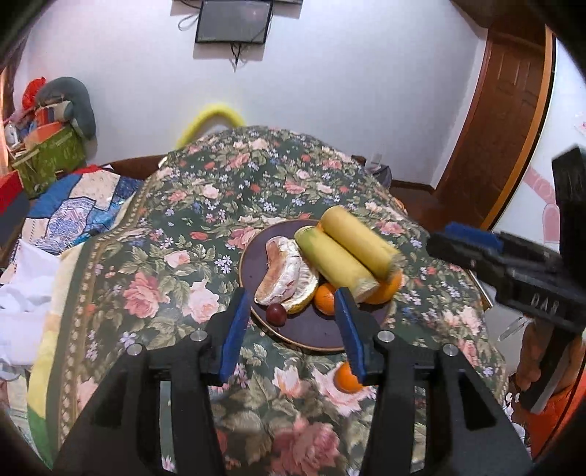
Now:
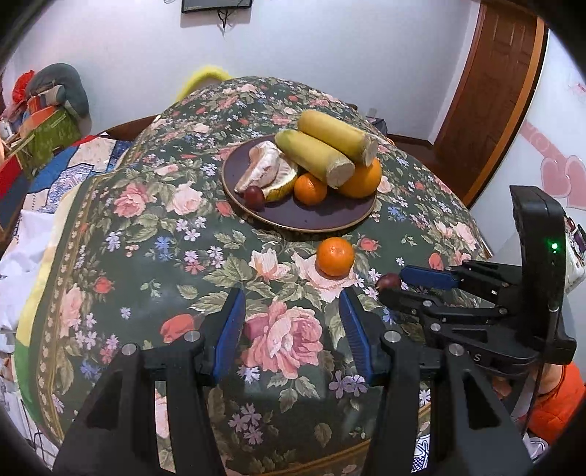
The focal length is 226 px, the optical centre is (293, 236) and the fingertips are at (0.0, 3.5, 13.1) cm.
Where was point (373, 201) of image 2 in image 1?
[389, 306]
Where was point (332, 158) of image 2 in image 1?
[358, 281]
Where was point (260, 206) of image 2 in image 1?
[282, 323]
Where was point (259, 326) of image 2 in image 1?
[285, 440]
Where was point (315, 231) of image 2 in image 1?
[334, 350]
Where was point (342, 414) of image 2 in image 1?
out of view
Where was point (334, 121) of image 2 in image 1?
[363, 230]
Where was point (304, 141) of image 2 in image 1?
[328, 249]
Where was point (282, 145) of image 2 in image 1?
[304, 247]
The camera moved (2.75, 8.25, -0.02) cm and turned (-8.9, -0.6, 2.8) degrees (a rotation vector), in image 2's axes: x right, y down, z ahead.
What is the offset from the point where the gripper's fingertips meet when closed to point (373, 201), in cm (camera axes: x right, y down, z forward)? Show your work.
In image 1: (389, 306)
Lens distortion: too large to triangulate
Depth: about 25.4 cm
Right of the camera: about 9.4 cm
Down from the camera: about -4.1 cm
From the fingertips = (right, down, depth) - fingertips = (9.4, -4.1, 25.4) - (0.0, 3.5, 13.1) = (9.4, -7.6, 12.3) cm
Would the fingertips close on that exact spot? no
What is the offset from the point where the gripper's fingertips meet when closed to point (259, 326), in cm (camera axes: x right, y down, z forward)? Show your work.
In image 1: (285, 440)
Lens distortion: too large to triangulate
Depth: about 15.5 cm
Right of the camera: about -2.6 cm
Down from the camera: about 6.6 cm
From the fingertips = (right, down, depth) - fingertips = (-2.6, 6.6, 15.5) - (0.0, 3.5, 13.1) = (-2.6, 3.1, 2.4) cm
Would the fingertips close on that exact spot? no
